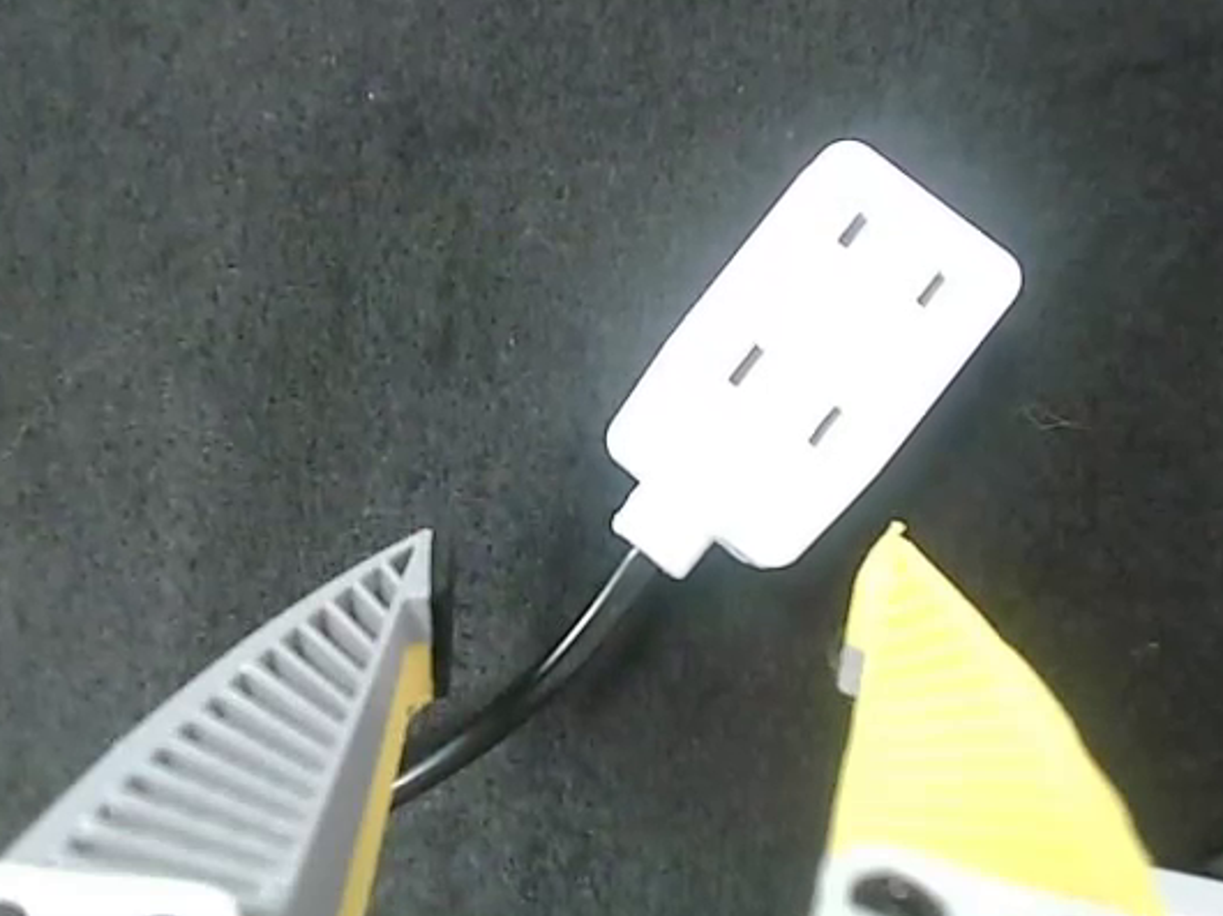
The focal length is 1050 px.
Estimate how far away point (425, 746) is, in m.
0.150
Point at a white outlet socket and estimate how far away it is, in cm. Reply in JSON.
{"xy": [815, 391], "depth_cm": 12.8}
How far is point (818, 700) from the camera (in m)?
0.146
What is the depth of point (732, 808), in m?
0.147
